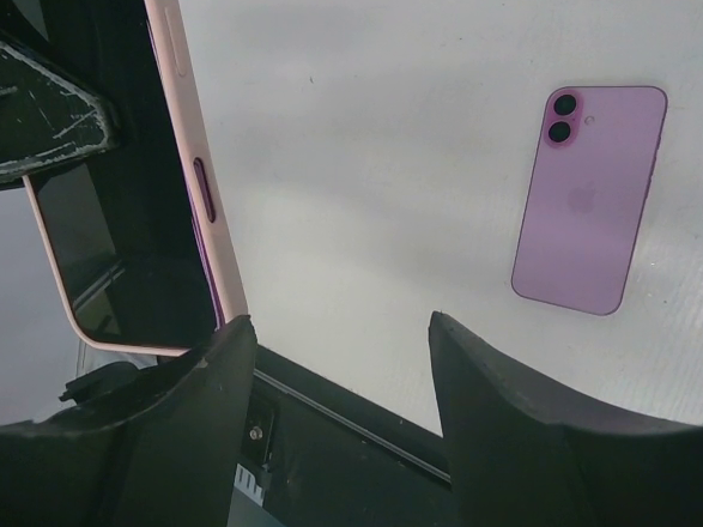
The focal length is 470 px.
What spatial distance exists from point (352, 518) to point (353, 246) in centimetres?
24.7

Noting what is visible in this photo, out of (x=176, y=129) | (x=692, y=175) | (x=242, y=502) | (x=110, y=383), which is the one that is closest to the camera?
(x=176, y=129)

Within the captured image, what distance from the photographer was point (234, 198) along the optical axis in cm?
51.2

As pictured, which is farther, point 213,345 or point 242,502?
point 242,502

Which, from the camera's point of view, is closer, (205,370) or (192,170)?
(205,370)

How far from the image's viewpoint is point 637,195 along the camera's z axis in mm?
295

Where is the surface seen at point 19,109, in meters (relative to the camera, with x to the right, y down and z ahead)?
(-0.101, -0.047, 0.141)

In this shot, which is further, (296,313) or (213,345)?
(296,313)

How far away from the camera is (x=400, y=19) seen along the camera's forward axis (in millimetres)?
392

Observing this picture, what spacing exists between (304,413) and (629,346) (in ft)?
0.94

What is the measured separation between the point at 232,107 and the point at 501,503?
0.51m

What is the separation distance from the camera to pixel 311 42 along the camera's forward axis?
17.58 inches

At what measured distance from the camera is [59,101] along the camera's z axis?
0.14 metres

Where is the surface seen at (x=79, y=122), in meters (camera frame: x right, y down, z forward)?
(-0.080, -0.041, 0.136)

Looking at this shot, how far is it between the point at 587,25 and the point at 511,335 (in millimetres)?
218

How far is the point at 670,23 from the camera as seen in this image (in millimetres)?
287

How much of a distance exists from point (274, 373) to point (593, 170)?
1.118 ft

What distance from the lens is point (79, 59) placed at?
138 mm

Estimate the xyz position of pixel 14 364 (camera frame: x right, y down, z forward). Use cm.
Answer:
(-48.0, 14.4, 65.2)

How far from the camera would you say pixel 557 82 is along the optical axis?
1.059 ft

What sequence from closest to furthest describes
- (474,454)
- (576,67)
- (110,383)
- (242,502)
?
(474,454), (576,67), (110,383), (242,502)

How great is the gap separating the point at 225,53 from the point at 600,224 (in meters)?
0.42

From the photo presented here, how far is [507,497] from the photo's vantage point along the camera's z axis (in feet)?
0.26
